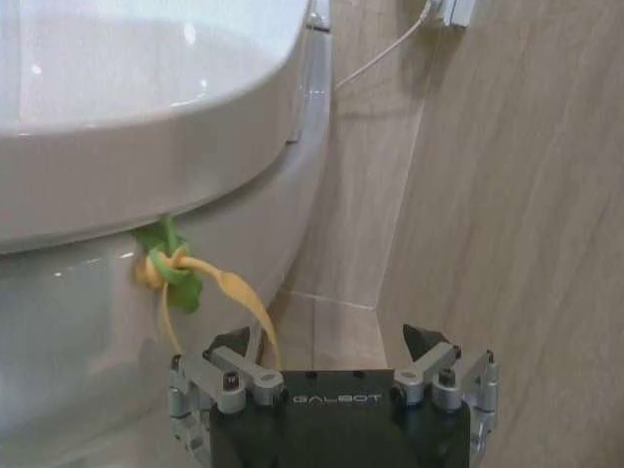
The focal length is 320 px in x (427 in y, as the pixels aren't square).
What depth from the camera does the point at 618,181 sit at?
10.70 inches

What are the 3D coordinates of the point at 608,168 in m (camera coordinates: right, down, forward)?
(0.269, -0.045, 0.283)

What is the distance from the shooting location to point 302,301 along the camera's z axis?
90.5cm

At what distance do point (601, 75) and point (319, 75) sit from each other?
1.238 ft

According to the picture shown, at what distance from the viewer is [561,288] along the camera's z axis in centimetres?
31.2

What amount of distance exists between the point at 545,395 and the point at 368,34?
641mm

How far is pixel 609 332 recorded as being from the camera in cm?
25.8

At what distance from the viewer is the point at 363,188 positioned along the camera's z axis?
83.1 centimetres

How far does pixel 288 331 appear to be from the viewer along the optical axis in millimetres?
826

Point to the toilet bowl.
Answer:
(115, 292)

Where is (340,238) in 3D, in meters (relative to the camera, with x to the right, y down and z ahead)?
(0.078, 0.008, 0.871)

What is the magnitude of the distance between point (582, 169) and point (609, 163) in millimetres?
27

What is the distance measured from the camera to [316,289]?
91.8 cm

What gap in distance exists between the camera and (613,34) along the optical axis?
11.83 inches

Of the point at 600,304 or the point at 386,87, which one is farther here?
the point at 386,87

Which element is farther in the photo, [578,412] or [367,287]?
[367,287]

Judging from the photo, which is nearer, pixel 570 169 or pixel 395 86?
pixel 570 169

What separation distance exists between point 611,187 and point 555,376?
0.460 ft
